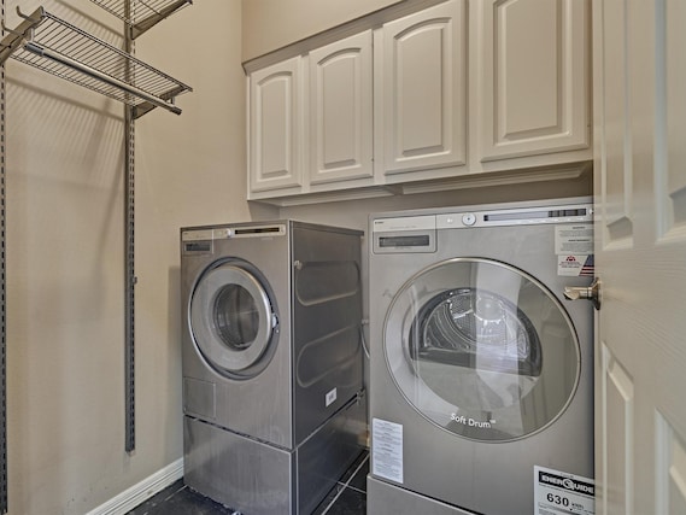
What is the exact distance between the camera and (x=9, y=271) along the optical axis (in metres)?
1.05

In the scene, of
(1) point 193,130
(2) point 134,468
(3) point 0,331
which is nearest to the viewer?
(3) point 0,331

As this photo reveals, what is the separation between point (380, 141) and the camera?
1.65 m

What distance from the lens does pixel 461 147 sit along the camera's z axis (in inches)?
58.5

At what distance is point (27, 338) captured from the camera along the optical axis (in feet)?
3.59

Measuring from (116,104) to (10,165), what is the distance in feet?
1.57

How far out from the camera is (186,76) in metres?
1.64

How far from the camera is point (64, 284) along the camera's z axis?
120 centimetres

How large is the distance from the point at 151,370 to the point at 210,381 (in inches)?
11.4

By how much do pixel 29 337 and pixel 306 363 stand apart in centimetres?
96

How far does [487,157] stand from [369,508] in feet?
4.79

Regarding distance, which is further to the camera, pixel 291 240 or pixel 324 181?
pixel 324 181

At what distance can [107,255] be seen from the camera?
133 centimetres

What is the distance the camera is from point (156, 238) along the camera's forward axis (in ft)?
4.93

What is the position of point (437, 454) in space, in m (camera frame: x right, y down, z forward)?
(0.32, 0.67, 1.18)

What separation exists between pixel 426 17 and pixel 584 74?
0.69 meters

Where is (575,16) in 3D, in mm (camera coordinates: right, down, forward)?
(830, -865, 1263)

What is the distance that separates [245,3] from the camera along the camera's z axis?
197 centimetres

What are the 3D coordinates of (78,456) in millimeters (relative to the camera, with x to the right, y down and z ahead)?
(-996, 749, 1235)

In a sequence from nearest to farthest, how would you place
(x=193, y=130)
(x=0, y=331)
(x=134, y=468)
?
(x=0, y=331)
(x=134, y=468)
(x=193, y=130)

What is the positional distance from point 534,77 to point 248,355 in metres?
1.53

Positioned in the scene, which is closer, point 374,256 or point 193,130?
point 374,256

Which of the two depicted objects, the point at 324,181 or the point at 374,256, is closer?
the point at 374,256
